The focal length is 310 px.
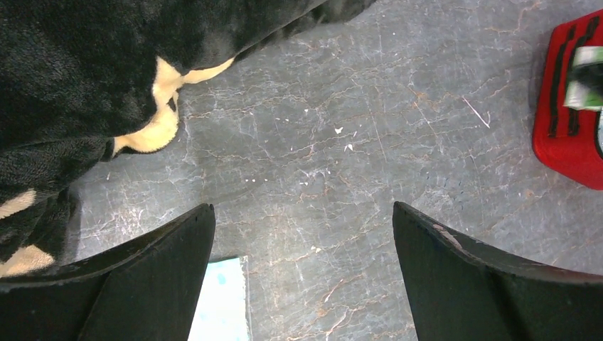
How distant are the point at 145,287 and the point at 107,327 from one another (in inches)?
0.63

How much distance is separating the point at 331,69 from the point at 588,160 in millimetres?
408

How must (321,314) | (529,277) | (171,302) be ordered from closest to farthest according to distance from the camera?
(529,277) < (171,302) < (321,314)

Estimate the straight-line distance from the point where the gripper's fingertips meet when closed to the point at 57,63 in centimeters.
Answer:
14.4

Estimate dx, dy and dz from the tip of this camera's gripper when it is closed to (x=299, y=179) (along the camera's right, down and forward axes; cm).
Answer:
(-0.6, -1.0, 20.2)

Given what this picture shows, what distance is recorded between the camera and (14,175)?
0.550 feet

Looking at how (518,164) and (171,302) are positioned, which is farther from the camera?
(518,164)

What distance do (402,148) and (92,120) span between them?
336 millimetres

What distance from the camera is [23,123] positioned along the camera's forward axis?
0.157 meters

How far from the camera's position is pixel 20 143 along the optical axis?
0.540 ft

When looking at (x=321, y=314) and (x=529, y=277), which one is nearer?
(x=529, y=277)

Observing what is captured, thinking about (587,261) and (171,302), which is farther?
(587,261)

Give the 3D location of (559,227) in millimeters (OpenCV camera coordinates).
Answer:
(432, 96, 519)

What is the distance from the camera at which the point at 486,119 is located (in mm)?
459

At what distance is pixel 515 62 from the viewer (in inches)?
19.09

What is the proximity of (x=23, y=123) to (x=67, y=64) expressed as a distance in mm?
38

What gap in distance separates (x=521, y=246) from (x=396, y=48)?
0.368m

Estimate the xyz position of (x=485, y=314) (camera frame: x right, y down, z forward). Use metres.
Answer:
(0.042, 0.034, 0.072)

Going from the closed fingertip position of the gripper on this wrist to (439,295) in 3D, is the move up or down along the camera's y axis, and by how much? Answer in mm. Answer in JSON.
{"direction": "down", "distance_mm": 21}

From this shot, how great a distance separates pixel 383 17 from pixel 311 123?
0.581ft

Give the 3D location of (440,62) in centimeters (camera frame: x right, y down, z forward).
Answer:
(18.8, -15.3, 42.9)

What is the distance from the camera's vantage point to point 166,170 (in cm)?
30.2

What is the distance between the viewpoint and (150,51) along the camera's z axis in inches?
7.64

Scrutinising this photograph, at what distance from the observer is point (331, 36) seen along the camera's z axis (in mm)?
369

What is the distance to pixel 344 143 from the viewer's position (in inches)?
14.67

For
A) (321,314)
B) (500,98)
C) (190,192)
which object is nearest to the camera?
(190,192)

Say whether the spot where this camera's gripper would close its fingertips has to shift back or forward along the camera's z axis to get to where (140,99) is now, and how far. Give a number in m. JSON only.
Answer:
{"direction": "forward", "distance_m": 0.060}
